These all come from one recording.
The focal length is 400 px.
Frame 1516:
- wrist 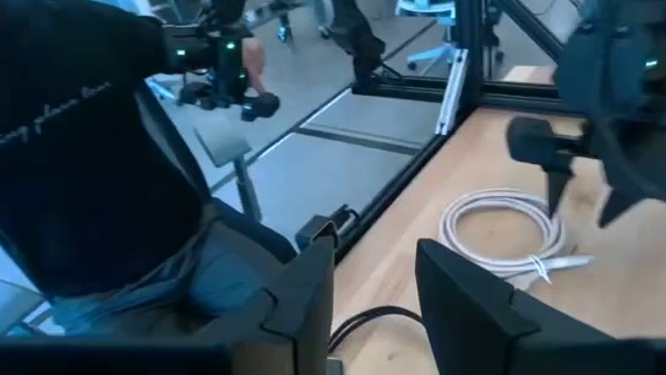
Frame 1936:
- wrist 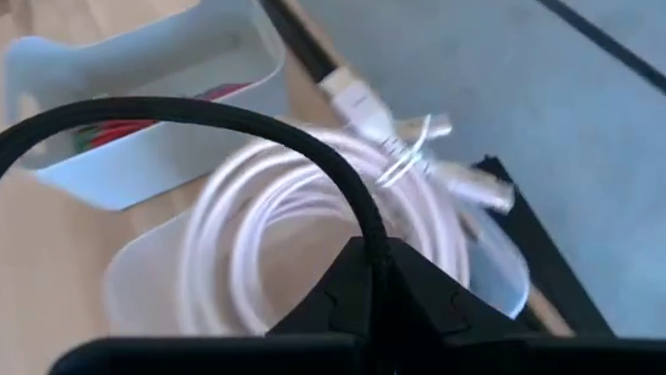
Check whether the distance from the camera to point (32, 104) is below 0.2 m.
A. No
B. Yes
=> A. No
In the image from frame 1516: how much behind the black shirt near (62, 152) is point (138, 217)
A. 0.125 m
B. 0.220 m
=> A. 0.125 m
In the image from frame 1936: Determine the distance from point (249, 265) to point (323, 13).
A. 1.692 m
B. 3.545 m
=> A. 1.692 m
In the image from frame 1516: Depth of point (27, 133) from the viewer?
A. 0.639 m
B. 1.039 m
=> A. 0.639 m
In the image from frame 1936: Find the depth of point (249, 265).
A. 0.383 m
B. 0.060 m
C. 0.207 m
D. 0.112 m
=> C. 0.207 m
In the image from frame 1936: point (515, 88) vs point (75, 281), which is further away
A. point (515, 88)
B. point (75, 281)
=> A. point (515, 88)
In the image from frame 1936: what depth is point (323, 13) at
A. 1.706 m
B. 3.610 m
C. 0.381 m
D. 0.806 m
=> A. 1.706 m
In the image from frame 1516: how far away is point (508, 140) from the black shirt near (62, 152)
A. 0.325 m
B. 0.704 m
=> B. 0.704 m
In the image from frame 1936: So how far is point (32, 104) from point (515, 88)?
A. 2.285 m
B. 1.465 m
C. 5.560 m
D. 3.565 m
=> B. 1.465 m
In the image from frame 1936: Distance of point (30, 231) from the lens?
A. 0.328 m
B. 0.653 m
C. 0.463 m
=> A. 0.328 m
